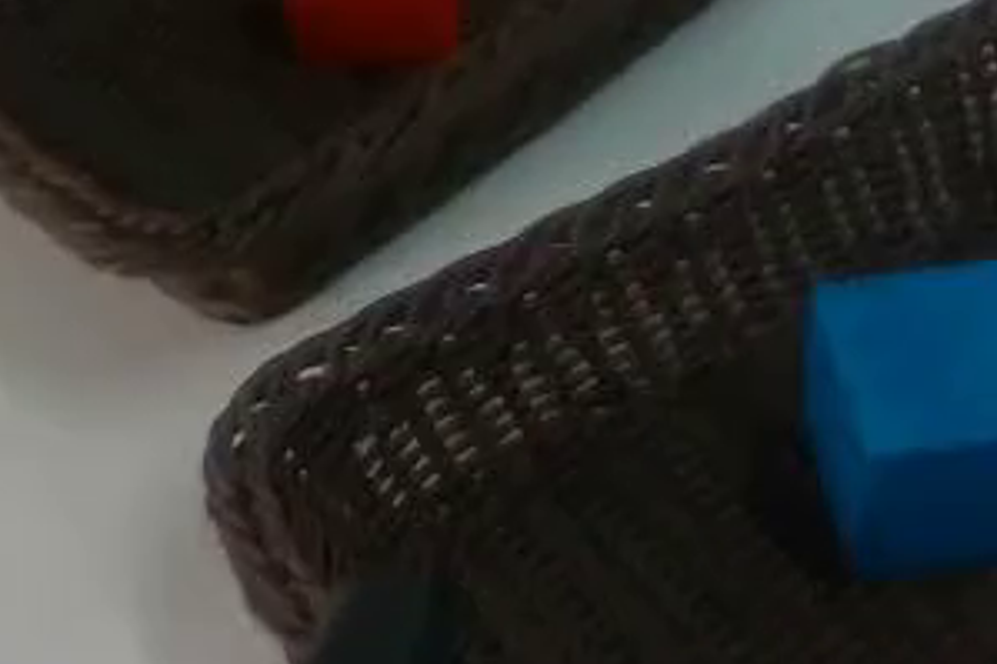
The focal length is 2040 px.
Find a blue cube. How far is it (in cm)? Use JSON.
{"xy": [938, 402], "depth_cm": 45.1}
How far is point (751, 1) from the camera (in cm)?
63.5
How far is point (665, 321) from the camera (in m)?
0.509
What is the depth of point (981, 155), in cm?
54.2
